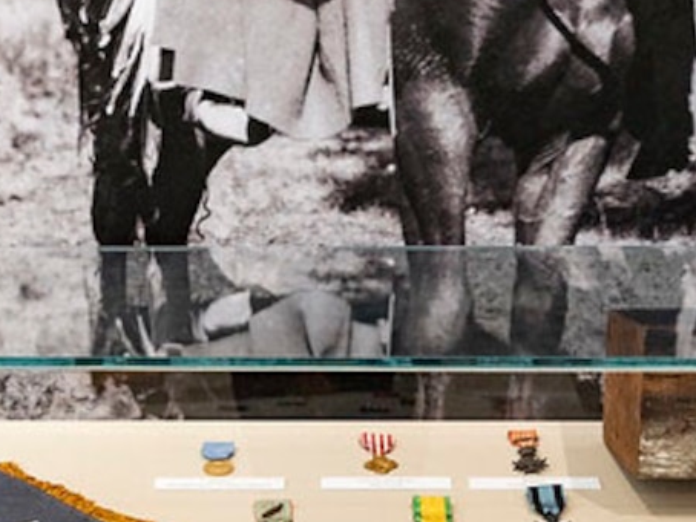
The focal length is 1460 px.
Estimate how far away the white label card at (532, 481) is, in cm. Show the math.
Endpoints: (468, 483), (600, 482)
Actual size: about 15.0 cm
Size in the image = sqrt((600 - 468)^2 + (483 - 482)^2) = 132 px
Depth = focal length * actual size / size in the image = 1460 * 15.0 / 132 = 165.9 cm
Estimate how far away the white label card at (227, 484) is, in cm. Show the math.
Endpoints: (153, 484), (285, 484)
Actual size: about 15.0 cm
Size in the image = 285 - 153 = 132 px
Depth = focal length * actual size / size in the image = 1460 * 15.0 / 132 = 165.9 cm
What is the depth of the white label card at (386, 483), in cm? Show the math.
Endpoints: (319, 481), (452, 485)
Actual size: about 15.1 cm
Size in the image = sqrt((452 - 319)^2 + (485 - 481)^2) = 133 px
Depth = focal length * actual size / size in the image = 1460 * 15.1 / 133 = 165.8 cm
